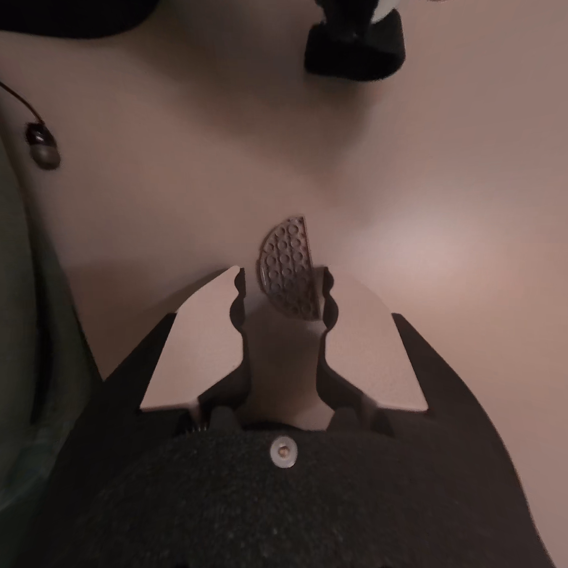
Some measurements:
### Quick sanity check: the spot at (132, 313) more than 200 mm out from the camera? Yes or no?
No

### Quick sanity check: the spot at (312, 27) more than 55 mm out from the camera? Yes or no?
Yes

### Quick sanity check: the spot at (51, 138) more than 100 mm out from the camera? Yes or no?
Yes

### Quick sanity check: the spot at (9, 452) more than 50 mm out from the camera? Yes or no?
Yes

### Quick sanity check: the spot at (137, 402) more than 100 mm out from the camera? Yes or no?
No

### Quick sanity check: the spot at (302, 72) more than 90 mm out from the camera? Yes or no?
Yes

### how far away is the spot at (258, 156) from the camera in this shot
Reply in plain English.
Around 144 mm.

